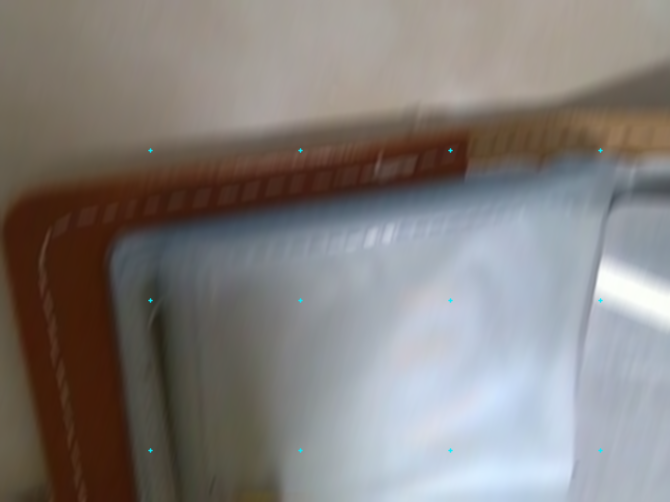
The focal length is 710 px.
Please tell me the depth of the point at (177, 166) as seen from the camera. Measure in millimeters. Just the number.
80
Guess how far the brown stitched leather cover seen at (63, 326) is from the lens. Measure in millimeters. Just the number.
78
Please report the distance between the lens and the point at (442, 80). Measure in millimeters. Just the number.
92
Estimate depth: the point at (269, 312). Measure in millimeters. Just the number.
83
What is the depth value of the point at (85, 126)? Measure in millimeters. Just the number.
74
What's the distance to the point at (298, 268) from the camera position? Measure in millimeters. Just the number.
82
